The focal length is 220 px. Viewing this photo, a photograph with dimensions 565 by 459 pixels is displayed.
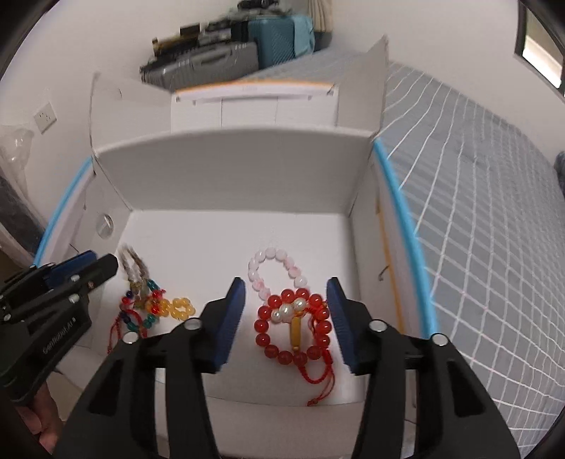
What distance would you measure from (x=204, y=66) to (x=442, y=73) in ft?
3.491

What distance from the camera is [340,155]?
0.656 feet

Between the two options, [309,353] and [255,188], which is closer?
[309,353]

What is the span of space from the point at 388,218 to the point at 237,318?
12.5 centimetres

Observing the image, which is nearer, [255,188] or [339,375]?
[339,375]

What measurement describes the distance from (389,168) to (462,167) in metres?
0.418

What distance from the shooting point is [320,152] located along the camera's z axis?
199 millimetres

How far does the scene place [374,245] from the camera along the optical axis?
0.595 ft

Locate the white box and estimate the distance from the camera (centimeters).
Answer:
(226, 184), 23.8 centimeters

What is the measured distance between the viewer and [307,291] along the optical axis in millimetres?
199

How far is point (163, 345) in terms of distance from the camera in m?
0.065

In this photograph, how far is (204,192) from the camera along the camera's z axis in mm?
250

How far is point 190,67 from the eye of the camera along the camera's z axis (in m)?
0.531

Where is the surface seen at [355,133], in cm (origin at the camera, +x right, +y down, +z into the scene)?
(6.1, -8.8, 17.9)

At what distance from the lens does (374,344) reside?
0.067m

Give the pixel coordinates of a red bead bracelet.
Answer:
[293,328]

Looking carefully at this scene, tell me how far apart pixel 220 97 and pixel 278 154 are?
275 millimetres

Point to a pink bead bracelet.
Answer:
(275, 268)

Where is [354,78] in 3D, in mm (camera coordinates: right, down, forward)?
(95, -218, 248)

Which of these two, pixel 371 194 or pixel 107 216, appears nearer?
pixel 371 194
